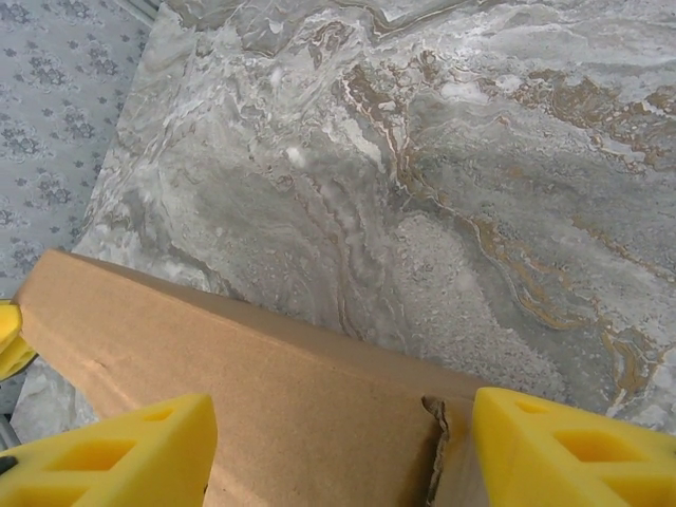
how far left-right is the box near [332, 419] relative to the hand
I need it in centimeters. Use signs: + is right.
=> -0.3
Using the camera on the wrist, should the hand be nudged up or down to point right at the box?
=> down
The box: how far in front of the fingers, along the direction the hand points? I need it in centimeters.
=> 0.7
